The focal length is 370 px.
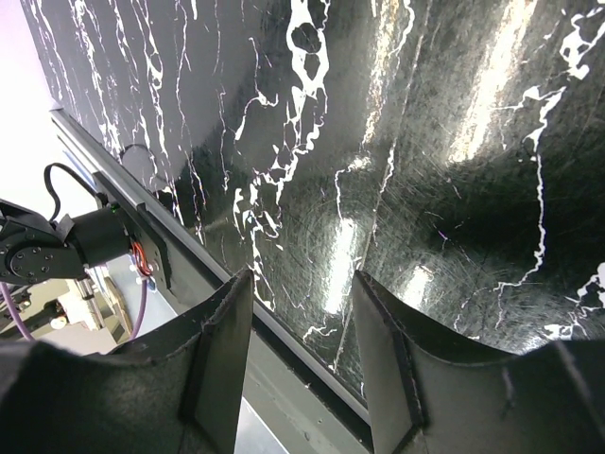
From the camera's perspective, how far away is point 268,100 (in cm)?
18.1

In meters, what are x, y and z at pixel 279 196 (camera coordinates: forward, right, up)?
(0.206, -0.015, 0.019)

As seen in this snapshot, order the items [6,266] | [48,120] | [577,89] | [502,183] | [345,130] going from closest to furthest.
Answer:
[577,89] < [502,183] < [345,130] < [6,266] < [48,120]

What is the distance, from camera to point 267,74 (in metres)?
0.175

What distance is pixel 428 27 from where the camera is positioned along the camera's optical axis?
113 millimetres

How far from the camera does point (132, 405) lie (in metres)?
0.053

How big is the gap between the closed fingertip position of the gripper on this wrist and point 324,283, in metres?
0.058

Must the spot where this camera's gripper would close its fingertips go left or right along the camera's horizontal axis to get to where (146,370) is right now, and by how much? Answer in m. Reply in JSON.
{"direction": "left", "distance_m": 0.021}

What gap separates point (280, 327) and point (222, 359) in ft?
0.584

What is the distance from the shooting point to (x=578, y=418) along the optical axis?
0.106ft

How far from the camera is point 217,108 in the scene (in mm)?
219

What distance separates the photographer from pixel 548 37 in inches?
3.62

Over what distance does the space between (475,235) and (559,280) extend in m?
0.028

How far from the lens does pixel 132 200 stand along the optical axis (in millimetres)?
430

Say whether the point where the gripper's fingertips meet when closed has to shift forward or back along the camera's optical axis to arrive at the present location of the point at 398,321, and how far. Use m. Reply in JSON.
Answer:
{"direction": "back", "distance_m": 0.056}

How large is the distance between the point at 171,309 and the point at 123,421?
17.72 inches

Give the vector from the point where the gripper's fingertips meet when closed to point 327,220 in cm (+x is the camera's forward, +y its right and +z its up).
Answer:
(3.3, 1.2, 2.4)

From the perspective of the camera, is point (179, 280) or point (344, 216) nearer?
point (344, 216)

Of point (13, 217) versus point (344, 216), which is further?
point (13, 217)

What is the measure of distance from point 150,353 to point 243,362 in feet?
0.193

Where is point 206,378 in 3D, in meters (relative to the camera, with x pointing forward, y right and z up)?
(0.081, -0.022, -0.032)

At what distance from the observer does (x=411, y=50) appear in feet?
0.392

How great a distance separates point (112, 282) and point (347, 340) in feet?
2.306

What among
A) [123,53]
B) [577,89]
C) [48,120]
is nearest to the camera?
[577,89]

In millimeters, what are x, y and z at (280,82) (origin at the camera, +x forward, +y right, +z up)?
(171, -12, 69)

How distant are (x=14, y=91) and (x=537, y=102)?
716 millimetres

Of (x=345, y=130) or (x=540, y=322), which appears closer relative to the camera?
(x=540, y=322)
